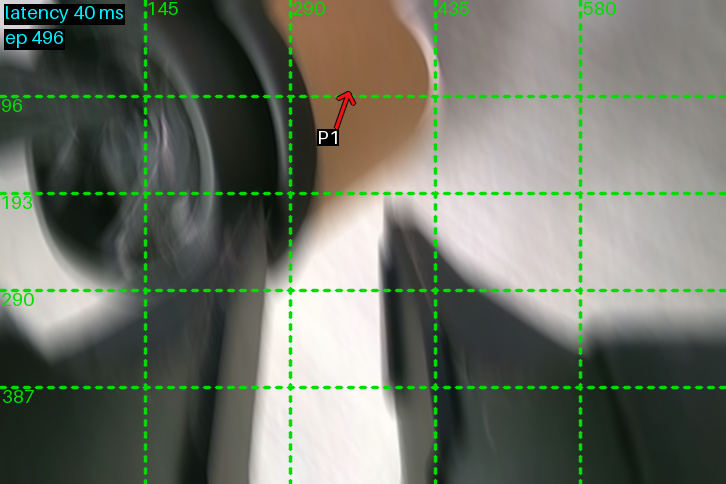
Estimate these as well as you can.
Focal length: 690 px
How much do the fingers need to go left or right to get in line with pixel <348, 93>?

0.004 m right

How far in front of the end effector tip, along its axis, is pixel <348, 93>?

around 0.030 m

